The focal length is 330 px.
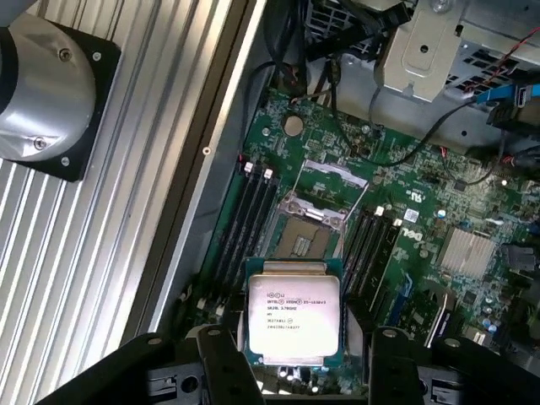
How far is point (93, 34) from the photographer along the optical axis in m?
0.364

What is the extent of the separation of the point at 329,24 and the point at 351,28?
26mm

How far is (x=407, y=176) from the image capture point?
0.338m

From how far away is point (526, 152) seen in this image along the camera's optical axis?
0.318 meters

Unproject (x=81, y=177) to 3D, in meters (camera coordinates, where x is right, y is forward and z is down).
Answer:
(-0.213, 0.372, -0.032)

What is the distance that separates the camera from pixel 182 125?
1.211ft

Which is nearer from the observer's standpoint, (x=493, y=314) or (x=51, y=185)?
(x=493, y=314)

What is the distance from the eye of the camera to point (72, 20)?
36.4 cm

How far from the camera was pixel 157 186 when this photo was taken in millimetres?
375

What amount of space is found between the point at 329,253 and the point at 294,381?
143 millimetres

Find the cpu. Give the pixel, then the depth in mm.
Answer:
[294,314], 141 mm

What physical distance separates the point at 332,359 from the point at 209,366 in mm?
75

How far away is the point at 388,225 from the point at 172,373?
0.285 metres

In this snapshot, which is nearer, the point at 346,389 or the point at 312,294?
the point at 312,294

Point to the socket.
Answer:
[309,232]

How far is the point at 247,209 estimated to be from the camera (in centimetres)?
34.5

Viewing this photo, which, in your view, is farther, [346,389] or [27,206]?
[27,206]

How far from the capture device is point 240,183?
13.51 inches

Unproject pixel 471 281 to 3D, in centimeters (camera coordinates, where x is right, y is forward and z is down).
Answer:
(20.9, 34.1, 7.8)
